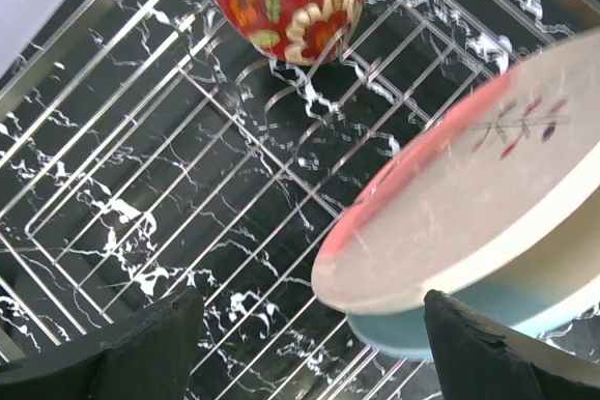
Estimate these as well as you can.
<question>Which image half, right or left, should the arm drop a lid in so it shares a side with the part of the dish rack at (x=469, y=54)?</question>
<answer>Right</answer>
<question>If the camera pans right, will the dish rack at (x=469, y=54) drift toward the middle of the frame?</question>
<answer>Yes</answer>
